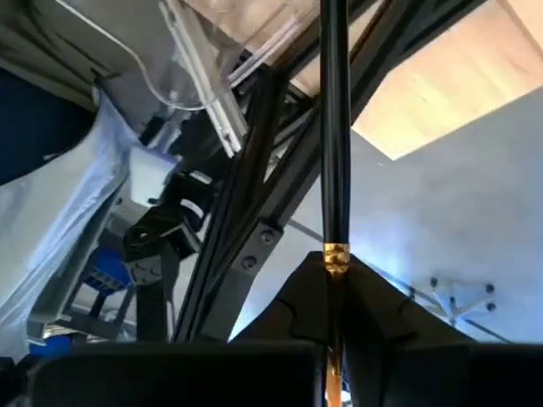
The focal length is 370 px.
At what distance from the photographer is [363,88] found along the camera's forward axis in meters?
0.206

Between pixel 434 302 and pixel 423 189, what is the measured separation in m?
1.400

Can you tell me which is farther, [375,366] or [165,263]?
[165,263]

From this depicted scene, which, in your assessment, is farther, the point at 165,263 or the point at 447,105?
the point at 165,263

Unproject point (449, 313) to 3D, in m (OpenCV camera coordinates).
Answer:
(1.400, 0.866, 2.778)

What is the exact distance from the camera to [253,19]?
0.327 metres

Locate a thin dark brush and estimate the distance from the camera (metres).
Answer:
(333, 124), 0.088 metres

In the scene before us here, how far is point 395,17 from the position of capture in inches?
7.82

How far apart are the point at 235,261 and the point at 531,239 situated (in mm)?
2318

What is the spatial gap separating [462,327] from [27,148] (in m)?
3.256

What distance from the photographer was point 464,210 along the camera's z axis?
1916 mm

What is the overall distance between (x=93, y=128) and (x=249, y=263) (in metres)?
0.598

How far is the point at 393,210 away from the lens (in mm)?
2058

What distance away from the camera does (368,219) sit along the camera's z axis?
7.180ft

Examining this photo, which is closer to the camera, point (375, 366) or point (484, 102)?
point (375, 366)

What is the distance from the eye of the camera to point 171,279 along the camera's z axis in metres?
0.482

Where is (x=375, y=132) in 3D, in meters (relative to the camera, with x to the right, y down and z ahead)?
(0.118, -0.080, 0.408)

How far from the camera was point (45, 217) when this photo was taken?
0.800 m
